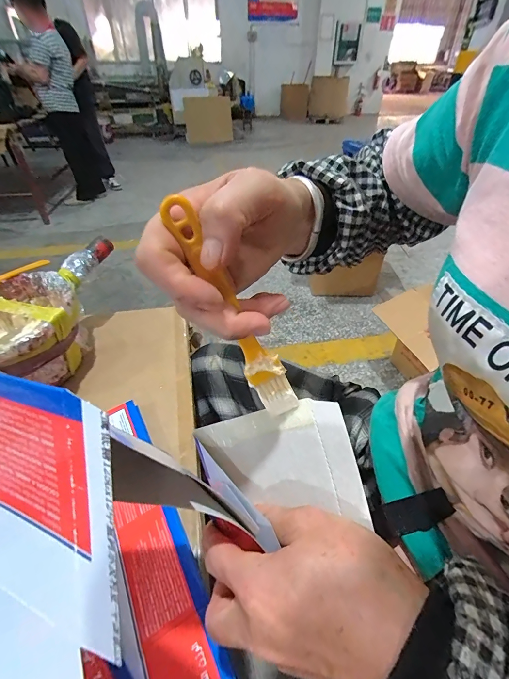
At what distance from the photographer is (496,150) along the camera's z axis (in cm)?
18.2

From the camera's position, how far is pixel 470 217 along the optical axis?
0.621ft

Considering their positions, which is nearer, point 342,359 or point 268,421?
point 268,421

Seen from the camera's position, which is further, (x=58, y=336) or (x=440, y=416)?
(x=58, y=336)

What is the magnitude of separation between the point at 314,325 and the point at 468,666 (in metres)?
1.704

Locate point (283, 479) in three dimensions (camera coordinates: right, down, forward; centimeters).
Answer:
(1.9, 9.4, 21.8)

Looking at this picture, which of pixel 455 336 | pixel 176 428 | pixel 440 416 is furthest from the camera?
pixel 176 428

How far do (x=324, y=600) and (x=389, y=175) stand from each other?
30.6 centimetres

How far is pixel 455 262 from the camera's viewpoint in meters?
0.188

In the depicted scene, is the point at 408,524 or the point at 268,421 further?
the point at 408,524

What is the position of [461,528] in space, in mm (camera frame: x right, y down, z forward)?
(150, 137, 237)

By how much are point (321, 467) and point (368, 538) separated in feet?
0.158

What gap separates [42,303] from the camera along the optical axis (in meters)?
0.500

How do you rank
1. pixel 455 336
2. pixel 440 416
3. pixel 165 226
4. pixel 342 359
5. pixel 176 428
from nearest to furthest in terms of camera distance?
1. pixel 165 226
2. pixel 455 336
3. pixel 440 416
4. pixel 176 428
5. pixel 342 359

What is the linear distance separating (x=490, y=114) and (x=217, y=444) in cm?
26.9

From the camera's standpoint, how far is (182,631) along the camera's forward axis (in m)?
0.240

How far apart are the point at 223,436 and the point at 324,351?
1426 millimetres

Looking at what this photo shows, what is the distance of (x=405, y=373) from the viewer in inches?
56.78

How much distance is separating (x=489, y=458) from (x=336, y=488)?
0.087 metres

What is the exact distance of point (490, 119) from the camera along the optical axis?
19.4 centimetres

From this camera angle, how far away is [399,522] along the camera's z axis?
0.831 feet

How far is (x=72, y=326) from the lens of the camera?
17.64 inches

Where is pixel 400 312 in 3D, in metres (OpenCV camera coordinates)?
(0.582, -0.109, 1.303)
